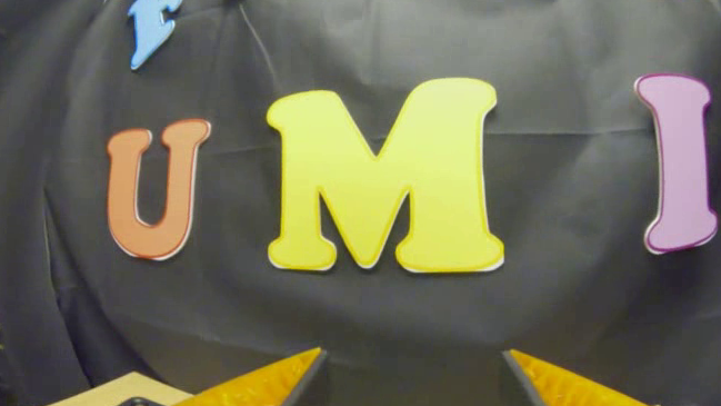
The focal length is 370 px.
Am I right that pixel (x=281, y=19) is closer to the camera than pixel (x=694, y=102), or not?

No.

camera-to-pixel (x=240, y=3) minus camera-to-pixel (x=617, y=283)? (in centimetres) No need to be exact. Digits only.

23

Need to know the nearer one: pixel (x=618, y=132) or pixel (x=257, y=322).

pixel (x=618, y=132)

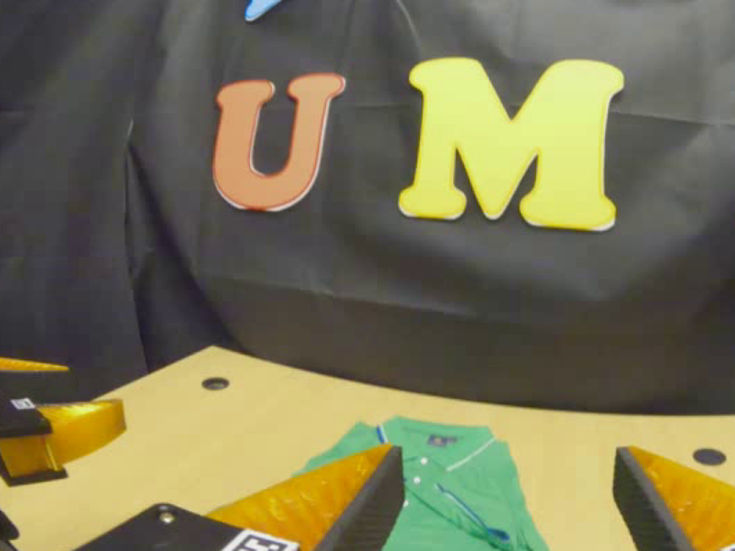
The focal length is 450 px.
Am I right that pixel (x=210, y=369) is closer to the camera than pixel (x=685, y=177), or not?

No.

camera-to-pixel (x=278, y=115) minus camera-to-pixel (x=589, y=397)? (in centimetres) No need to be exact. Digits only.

17

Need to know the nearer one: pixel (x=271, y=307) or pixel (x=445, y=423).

pixel (x=445, y=423)

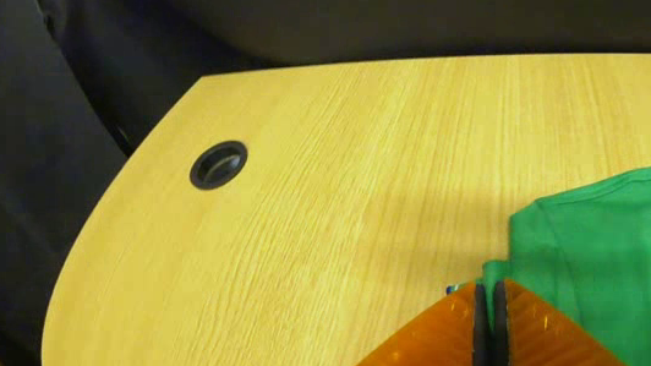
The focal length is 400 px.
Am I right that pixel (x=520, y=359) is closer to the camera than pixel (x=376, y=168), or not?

Yes.

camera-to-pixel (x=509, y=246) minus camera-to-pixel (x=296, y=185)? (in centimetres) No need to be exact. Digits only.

-8

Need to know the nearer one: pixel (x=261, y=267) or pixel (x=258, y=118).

pixel (x=261, y=267)

